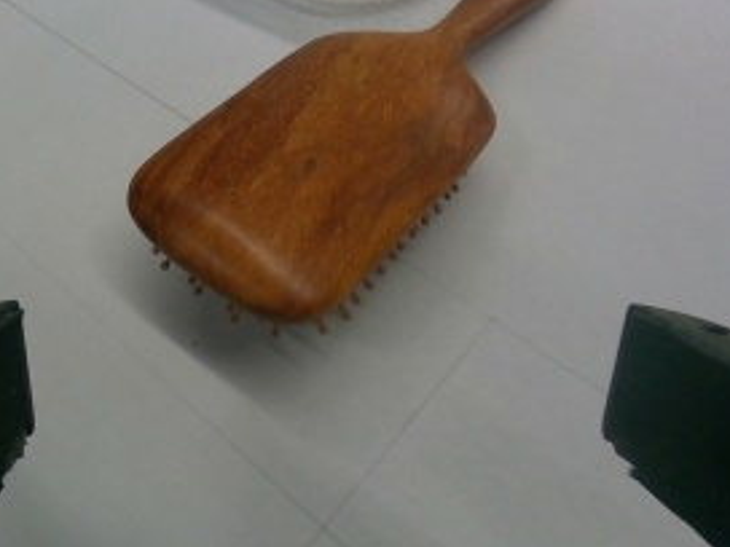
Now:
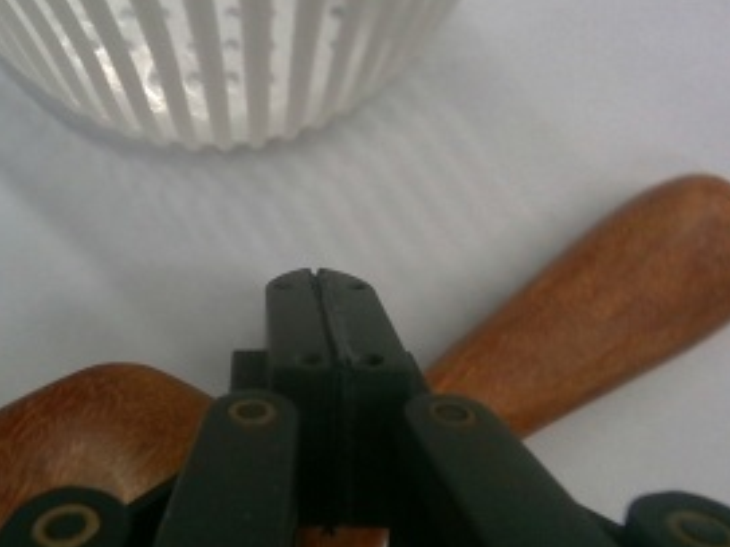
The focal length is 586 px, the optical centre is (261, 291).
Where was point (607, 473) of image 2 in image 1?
[594, 102]
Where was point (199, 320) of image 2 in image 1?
hidden
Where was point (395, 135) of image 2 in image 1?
out of view
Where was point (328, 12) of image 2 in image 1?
out of view
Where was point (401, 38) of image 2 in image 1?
out of view
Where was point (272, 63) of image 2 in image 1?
out of view
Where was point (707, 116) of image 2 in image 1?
out of view
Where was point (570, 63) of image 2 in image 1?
out of view
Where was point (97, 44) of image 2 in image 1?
out of view
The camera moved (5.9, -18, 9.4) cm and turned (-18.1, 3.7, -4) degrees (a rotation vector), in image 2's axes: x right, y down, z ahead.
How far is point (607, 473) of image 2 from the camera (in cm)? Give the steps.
In image 1: (594, 102)
Lens distortion: small
Corrected for the turn = (594, 102) rotated by (18.1, -3.7, 4) degrees = (615, -94)
Disparity in y = -94 - 473 = -567 px
Pixels from centre = -94 - 291 = -385 px
Depth = (focal length × move down - pixels from centre × move ahead) / disparity = (586 × (-18) - (-385) × 9.4) / (-567) = (-10548 - (-3619)) / (-567) = -6929 / (-567) = 12.2 cm
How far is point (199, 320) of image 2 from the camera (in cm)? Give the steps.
In image 1: hidden, so can't triangulate
Depth by eye ≈ 12.9 cm
